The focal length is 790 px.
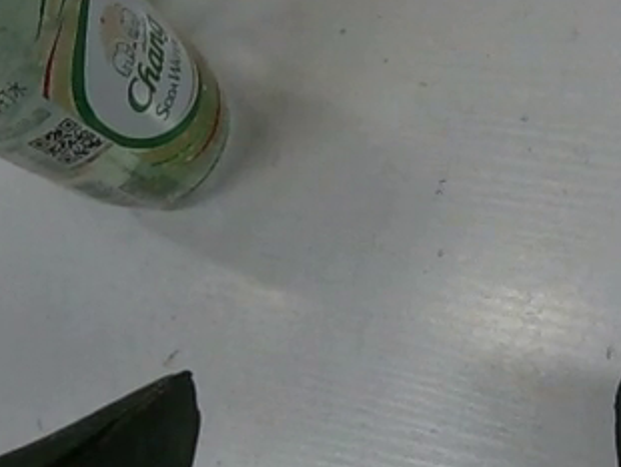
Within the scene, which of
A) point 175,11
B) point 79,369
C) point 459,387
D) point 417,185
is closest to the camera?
point 459,387

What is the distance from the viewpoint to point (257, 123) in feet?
0.955

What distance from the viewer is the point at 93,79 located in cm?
23.6

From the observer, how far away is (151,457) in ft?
0.432

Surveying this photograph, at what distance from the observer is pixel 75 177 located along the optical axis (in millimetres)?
259

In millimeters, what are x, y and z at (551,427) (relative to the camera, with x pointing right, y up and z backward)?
(67, -54, -210)

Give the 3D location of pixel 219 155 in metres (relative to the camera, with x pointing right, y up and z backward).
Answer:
(-0.031, 0.027, -0.291)

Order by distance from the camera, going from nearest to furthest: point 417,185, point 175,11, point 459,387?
point 459,387
point 417,185
point 175,11

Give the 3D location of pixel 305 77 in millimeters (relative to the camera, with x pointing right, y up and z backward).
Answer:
(-1, 55, -288)

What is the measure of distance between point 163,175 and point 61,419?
97 mm

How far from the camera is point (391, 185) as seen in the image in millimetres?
258

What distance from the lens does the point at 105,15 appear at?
23.6cm

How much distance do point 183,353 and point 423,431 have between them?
92 millimetres

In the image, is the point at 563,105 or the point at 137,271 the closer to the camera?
the point at 563,105

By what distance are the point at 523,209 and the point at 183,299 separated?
12.2 cm

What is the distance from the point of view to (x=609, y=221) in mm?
220

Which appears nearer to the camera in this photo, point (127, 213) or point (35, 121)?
point (35, 121)

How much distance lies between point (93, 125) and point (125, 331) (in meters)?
0.081

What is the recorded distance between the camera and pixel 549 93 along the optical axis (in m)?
0.242

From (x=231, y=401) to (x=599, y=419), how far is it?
0.119 metres

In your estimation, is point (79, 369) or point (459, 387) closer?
point (459, 387)

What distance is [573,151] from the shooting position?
0.232 meters

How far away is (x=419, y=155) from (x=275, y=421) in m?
0.097
